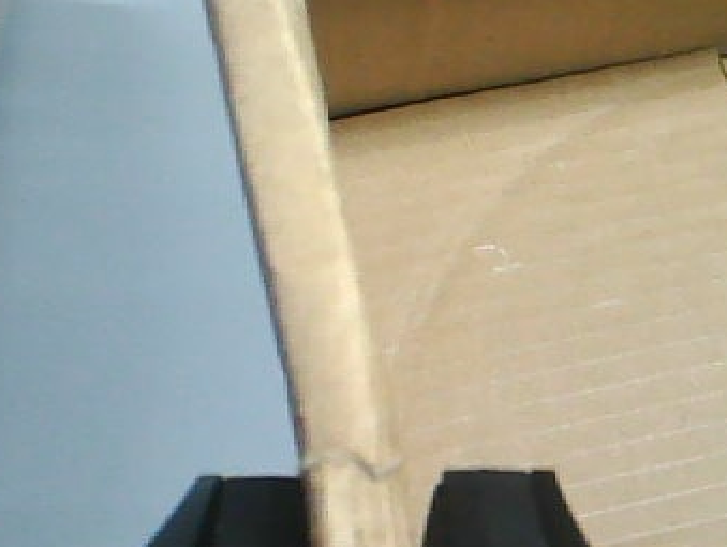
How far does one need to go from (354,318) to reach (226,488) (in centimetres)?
2.2

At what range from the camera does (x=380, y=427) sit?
0.103 metres

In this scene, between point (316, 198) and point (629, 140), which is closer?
point (316, 198)

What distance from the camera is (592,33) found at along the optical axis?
0.326 metres

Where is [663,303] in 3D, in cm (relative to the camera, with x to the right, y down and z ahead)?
(8.8, 0.9, 31.4)

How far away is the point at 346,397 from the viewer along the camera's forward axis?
0.339 feet

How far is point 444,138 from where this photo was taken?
1.110ft

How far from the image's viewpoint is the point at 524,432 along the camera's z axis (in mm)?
299

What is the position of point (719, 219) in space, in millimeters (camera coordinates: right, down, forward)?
(108, -16, 324)

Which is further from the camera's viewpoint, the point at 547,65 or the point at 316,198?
the point at 547,65

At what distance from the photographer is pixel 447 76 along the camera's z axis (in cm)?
33.1

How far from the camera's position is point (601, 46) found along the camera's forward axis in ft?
1.097

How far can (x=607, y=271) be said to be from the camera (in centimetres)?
31.7

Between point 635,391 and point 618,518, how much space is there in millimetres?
36

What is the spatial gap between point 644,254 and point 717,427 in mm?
54

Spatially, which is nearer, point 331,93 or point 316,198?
point 316,198

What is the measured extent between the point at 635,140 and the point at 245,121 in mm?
246

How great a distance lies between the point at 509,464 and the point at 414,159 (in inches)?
3.91

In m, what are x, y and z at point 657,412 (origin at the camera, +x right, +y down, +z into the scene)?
(0.083, 0.040, 0.304)

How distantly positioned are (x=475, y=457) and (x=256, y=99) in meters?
0.199

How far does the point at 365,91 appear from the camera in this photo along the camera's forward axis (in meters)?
0.327
